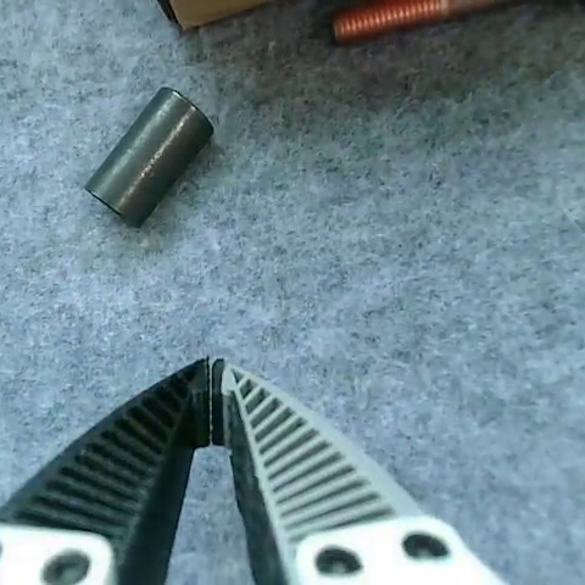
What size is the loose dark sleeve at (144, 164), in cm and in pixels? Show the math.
True span ≈ 3.3 cm
Edges: (111, 207), (193, 103)
Span in pixels = √((193 - 111)² + (207 - 103)²) = 132 px
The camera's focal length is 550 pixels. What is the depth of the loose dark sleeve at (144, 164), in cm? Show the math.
Distance from the camera = focal length × true span / span in pixels = 550 × 3.3 / 132 = 13.8 cm
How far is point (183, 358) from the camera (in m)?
0.144
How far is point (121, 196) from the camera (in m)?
0.138
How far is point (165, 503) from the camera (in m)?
0.097
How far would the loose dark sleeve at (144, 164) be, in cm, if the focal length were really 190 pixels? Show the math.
Distance from the camera = focal length × true span / span in pixels = 190 × 3.3 / 132 = 4.8 cm
